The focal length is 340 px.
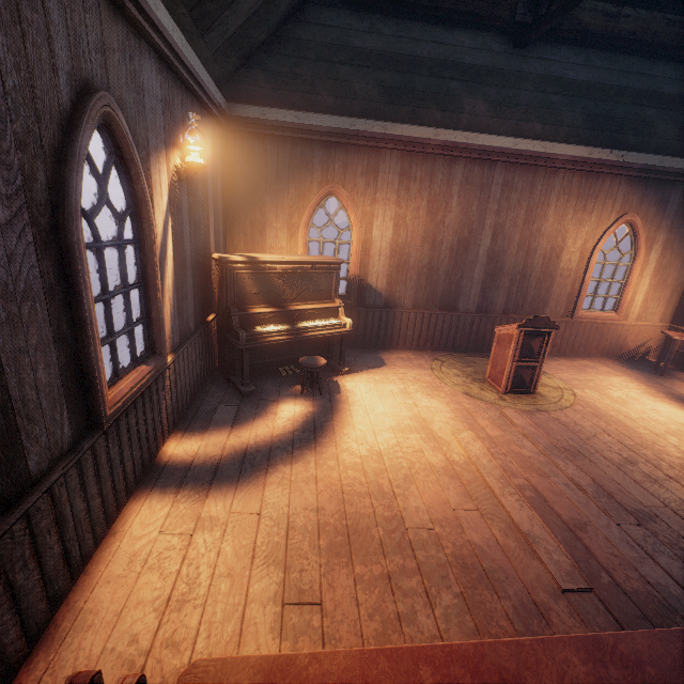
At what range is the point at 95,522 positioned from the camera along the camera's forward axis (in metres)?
2.46

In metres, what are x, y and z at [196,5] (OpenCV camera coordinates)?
(-1.60, -3.68, 3.75)

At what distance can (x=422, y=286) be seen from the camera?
7.00 metres

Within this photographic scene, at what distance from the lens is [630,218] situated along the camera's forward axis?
688cm

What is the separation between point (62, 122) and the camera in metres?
2.02

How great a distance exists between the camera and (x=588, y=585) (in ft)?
8.29

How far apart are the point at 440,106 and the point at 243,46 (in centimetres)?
335

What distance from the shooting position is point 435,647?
162 centimetres

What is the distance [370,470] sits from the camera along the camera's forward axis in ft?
11.6

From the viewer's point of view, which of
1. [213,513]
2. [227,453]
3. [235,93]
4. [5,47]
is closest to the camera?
[5,47]

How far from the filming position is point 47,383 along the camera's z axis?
6.52ft

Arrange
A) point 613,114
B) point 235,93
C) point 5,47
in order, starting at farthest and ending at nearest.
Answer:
point 613,114 → point 235,93 → point 5,47

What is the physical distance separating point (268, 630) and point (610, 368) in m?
8.09

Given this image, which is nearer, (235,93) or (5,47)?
(5,47)

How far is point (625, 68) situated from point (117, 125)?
8.31 m

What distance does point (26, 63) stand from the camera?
174cm

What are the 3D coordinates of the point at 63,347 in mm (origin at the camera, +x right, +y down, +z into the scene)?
(-1717, 36, 2109)

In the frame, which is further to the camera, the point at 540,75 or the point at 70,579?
the point at 540,75

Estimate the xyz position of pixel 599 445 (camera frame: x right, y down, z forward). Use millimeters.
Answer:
(3276, 1315, 4359)

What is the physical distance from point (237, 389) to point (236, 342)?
2.41 ft

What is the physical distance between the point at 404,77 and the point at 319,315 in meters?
4.33

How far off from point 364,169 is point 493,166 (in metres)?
2.42

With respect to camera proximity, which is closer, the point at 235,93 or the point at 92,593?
the point at 92,593
